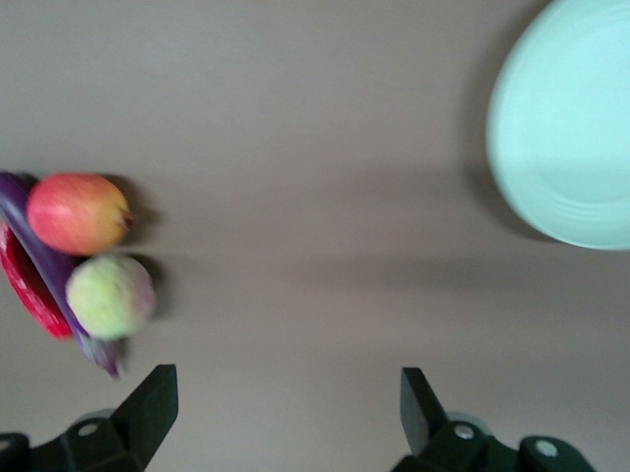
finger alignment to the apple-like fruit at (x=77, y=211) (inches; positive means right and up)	-8, +2
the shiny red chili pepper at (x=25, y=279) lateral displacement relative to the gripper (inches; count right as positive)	-12
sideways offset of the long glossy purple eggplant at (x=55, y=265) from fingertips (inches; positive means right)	-10
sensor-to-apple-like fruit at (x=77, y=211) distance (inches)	13
